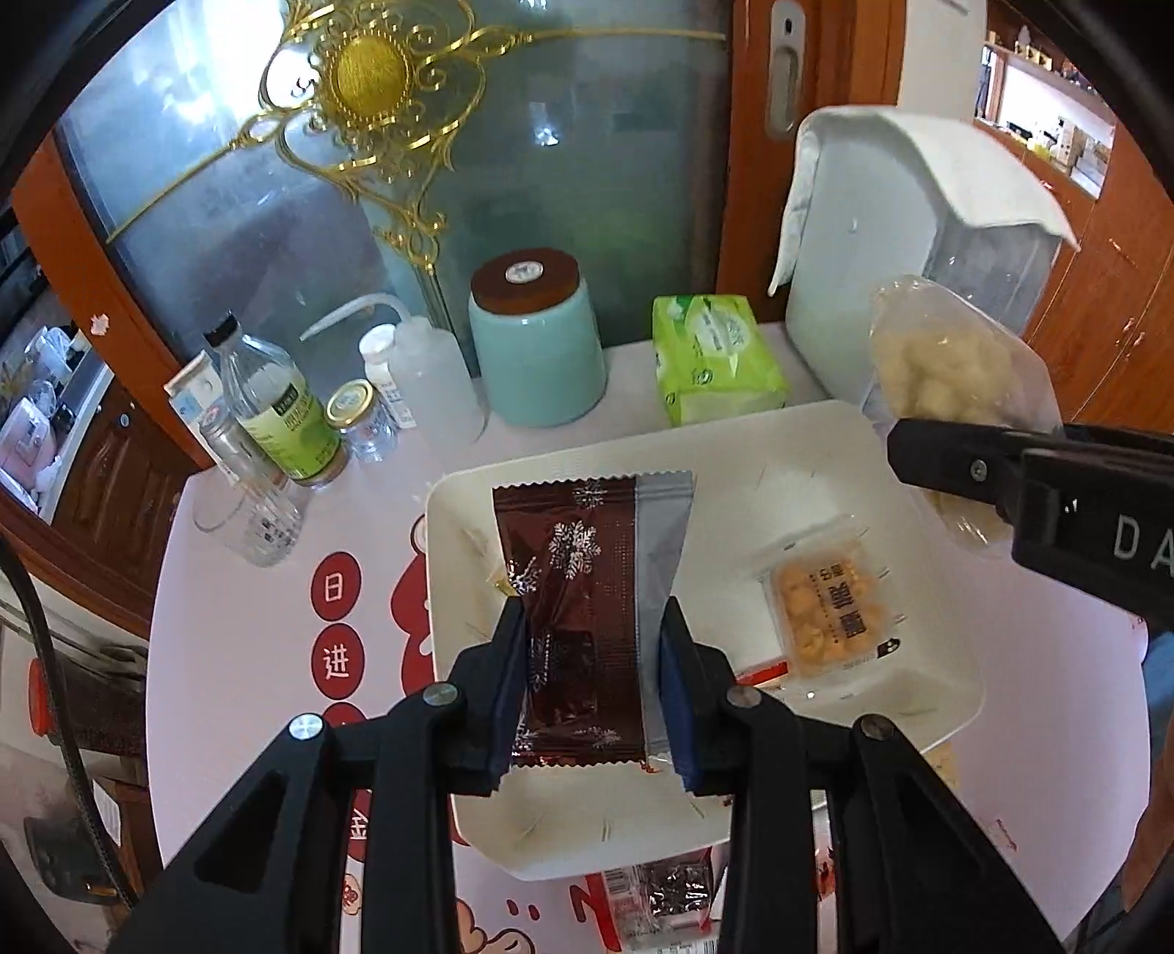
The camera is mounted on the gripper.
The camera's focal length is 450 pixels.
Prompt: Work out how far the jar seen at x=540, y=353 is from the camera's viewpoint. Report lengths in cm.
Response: about 33.6 centimeters

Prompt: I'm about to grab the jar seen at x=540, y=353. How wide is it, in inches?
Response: about 3.9 inches

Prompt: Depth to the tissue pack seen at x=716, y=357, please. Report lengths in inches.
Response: about 13.5 inches

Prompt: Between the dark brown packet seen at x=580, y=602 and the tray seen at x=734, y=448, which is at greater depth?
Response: the tray

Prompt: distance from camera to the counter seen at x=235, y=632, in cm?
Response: about 32.1 centimeters

